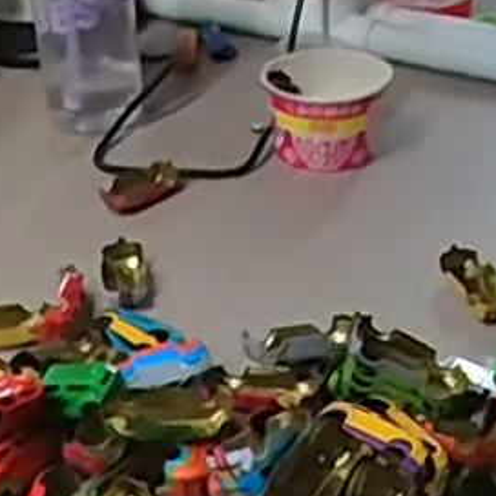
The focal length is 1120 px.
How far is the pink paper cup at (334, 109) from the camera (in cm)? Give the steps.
Opposite edges: (259, 76), (393, 76)
Actual size ≈ 10.2 cm
Size in pixels = 393 − 259 = 134 px
Distance = focal length × actual size / size in pixels = 1120 × 10.2 / 134 = 85.3 cm
